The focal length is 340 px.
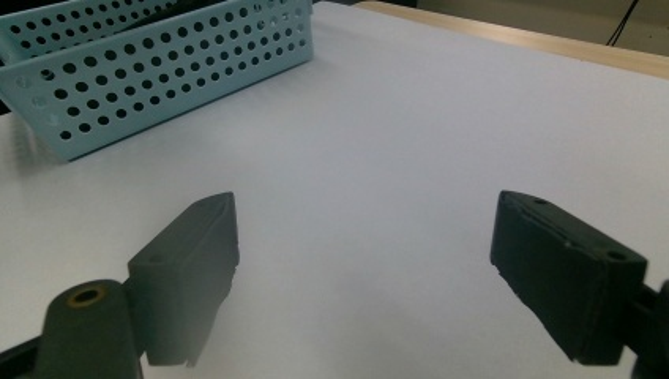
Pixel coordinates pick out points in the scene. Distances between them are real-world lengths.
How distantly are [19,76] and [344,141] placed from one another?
0.24 metres

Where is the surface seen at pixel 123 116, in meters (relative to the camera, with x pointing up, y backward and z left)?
(0.064, -0.301, 0.185)

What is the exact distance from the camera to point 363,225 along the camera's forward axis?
0.21 meters

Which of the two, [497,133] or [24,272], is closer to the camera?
[24,272]

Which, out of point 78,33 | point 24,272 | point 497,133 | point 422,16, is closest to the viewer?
point 24,272

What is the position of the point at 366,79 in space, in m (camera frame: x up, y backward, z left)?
(0.110, -0.344, -0.033)

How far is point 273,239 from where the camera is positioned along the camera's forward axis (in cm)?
21.0

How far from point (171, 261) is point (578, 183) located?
0.24 metres

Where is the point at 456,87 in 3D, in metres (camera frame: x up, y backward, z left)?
(0.093, -0.314, -0.113)

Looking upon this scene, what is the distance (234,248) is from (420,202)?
14.8 cm

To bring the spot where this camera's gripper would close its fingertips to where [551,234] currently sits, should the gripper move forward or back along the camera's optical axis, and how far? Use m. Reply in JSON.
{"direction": "back", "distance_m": 0.037}

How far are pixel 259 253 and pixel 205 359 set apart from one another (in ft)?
0.20

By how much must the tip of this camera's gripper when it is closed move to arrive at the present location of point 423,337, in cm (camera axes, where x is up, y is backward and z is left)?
(-6.2, -4.6, -3.3)

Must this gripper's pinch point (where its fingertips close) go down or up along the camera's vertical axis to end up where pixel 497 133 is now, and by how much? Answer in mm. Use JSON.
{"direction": "up", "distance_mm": 49}

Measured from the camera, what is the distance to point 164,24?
279 mm

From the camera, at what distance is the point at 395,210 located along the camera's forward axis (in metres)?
0.21

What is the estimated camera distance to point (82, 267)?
209 mm

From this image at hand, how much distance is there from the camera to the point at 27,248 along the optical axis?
0.23m

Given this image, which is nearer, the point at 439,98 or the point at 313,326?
the point at 313,326

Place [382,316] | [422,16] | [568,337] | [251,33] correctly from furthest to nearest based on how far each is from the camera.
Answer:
[422,16], [251,33], [382,316], [568,337]

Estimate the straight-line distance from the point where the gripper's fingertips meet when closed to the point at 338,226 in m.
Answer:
0.10

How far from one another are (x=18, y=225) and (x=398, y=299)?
27.0 centimetres

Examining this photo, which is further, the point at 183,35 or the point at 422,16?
the point at 422,16

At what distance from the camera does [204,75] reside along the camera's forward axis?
32.2 centimetres

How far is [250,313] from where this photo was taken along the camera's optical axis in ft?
0.58

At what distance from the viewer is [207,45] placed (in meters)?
0.31

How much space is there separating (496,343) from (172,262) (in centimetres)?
14.7
